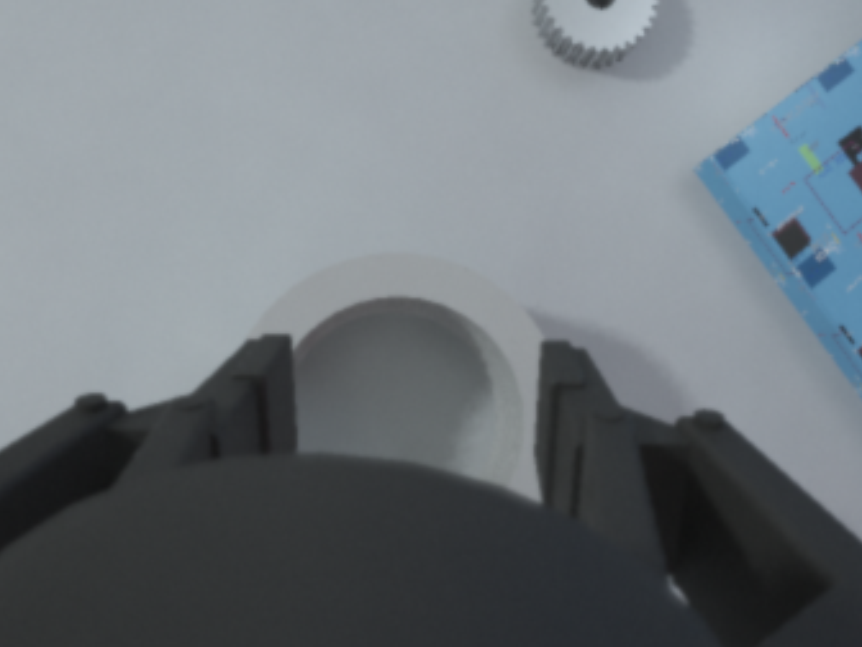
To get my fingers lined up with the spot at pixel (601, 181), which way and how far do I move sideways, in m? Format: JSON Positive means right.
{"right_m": 0.060}

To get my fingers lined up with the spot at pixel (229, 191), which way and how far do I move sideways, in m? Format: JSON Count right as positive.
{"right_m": -0.075}

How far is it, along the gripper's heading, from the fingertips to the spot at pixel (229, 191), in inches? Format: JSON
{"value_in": 5.0}

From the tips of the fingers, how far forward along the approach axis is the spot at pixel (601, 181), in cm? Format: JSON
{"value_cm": 15.0}

